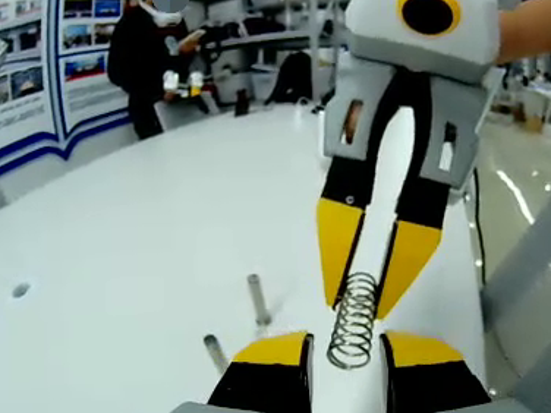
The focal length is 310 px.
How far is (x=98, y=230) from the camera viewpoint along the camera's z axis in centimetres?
52.4

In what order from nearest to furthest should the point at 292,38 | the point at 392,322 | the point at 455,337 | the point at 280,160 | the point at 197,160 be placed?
the point at 455,337, the point at 392,322, the point at 280,160, the point at 197,160, the point at 292,38

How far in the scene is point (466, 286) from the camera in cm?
29.8

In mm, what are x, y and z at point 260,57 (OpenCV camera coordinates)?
(-242, -1735, 3373)

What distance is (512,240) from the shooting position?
1437 mm

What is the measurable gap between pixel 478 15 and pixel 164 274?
0.420m

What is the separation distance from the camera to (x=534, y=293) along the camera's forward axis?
8.41 inches

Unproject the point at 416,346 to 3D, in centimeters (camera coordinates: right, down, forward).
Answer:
(4.1, 4.4, 8.1)

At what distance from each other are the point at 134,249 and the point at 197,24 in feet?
10.141

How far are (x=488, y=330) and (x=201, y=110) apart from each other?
161.0 cm

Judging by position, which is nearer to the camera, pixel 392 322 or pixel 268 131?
pixel 392 322

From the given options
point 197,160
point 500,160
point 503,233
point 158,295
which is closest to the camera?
point 158,295

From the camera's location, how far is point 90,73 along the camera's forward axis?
6.236 feet

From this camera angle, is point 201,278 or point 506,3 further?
point 201,278

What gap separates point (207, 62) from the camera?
251.1 cm

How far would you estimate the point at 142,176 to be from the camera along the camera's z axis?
792 mm

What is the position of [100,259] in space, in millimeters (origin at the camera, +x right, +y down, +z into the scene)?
(-285, 87, 436)

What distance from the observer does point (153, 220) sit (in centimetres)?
54.4

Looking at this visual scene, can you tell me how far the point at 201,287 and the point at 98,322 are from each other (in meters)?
0.143

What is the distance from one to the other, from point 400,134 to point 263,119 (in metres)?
0.648

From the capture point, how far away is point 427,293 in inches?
11.99

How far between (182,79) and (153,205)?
103.8cm
